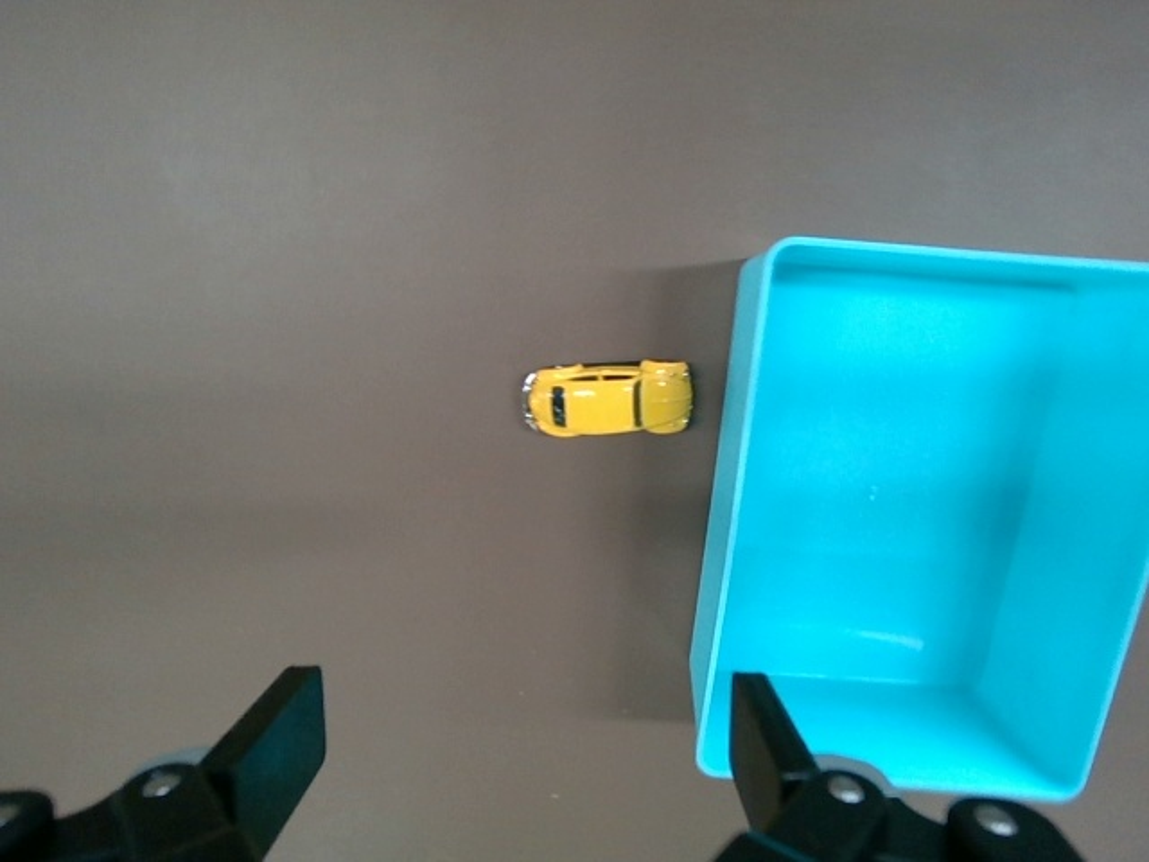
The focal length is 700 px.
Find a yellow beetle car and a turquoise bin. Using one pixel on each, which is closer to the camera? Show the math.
Yellow beetle car: at (620, 395), depth ≈ 44.2 cm
Turquoise bin: at (927, 534), depth ≈ 49.3 cm
Comparison: 44.2 < 49.3
Closer: yellow beetle car
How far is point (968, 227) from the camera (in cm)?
44.4
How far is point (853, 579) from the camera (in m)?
0.502
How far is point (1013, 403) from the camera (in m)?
0.470
